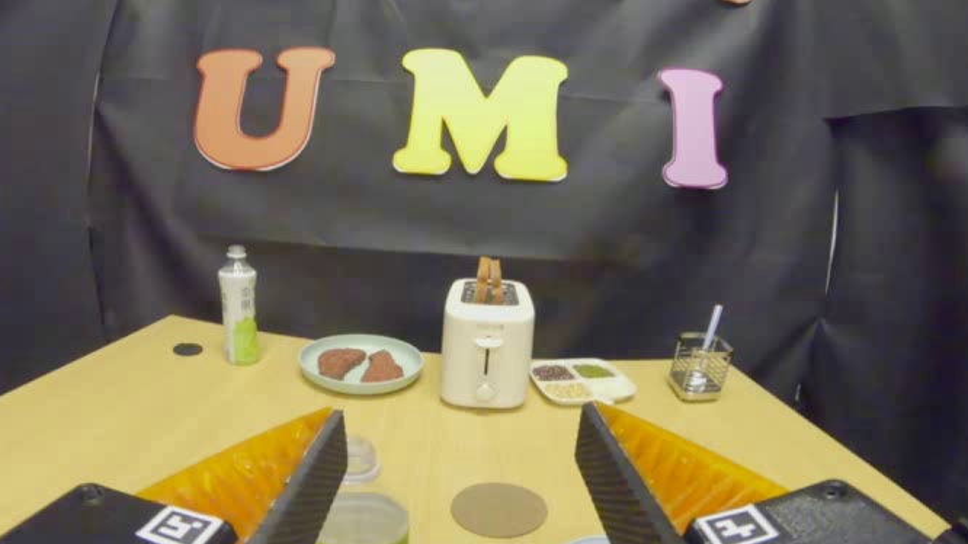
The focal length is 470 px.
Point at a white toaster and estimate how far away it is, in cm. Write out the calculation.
Location: (483, 326)
Opposite edges: (442, 341), (530, 347)
Size in pixels = √((530 − 442)² + (347 − 341)²) = 88 px
Real size ≈ 11.6 cm
Distance = focal length × real size ÷ size in pixels = 470 × 11.6 ÷ 88 = 62.0 cm
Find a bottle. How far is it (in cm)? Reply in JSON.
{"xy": [237, 275], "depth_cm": 62.3}
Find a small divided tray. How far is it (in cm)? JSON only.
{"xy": [579, 381], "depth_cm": 66.9}
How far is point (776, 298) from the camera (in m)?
0.906
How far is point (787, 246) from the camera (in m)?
0.901
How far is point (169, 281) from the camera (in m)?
0.838
